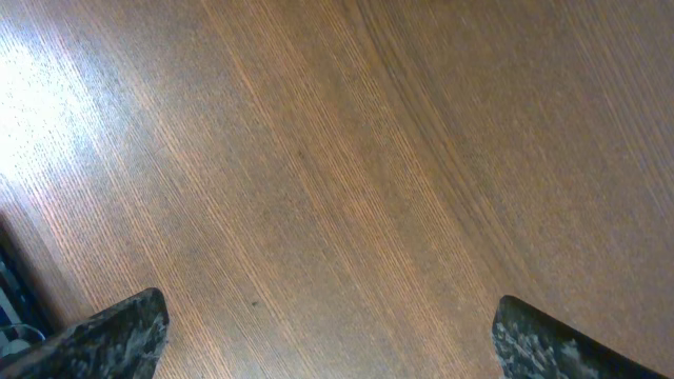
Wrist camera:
[INFO] depth of the surface at x=75, y=148: 26.1 centimeters
[INFO] the surface at x=652, y=217 camera range: 30.6 centimeters
[INFO] estimated depth of the surface at x=522, y=134: 29.6 centimeters
[INFO] est. distance the surface at x=147, y=166 to the surface at x=652, y=217: 43.7 centimeters
[INFO] the surface at x=127, y=46 ↔ the surface at x=31, y=161 distance: 11.5 centimeters
